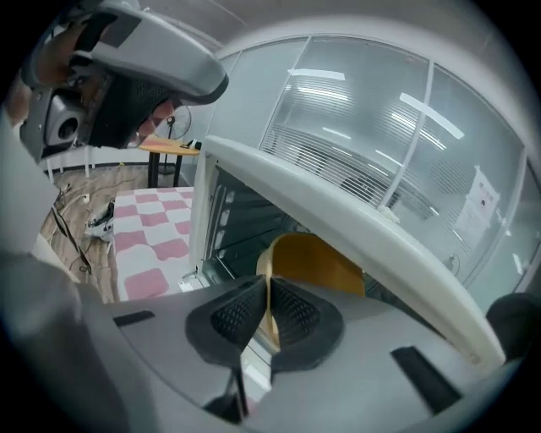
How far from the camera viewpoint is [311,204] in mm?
70

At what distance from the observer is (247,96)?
1.091 m

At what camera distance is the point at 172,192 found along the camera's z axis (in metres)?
0.452

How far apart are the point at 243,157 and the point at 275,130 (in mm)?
1122

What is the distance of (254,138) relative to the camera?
1.126 metres

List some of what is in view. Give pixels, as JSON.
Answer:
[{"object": "microwave", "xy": [355, 222]}]

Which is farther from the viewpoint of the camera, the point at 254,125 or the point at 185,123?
the point at 185,123

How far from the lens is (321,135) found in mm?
787

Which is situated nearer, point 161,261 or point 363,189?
point 161,261

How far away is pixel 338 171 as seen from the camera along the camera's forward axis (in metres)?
0.768

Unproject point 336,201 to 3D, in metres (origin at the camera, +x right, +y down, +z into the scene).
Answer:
(0.034, -0.007, 0.062)

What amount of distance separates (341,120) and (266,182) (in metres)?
0.988

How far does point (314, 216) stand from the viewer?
2.76 inches

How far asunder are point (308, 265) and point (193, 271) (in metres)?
0.211

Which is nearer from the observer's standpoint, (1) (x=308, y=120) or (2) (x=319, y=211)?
(2) (x=319, y=211)

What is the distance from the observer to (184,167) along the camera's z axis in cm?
205.7

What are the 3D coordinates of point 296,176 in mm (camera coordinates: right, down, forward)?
(15, -22, 73)

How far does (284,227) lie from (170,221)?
0.345 meters
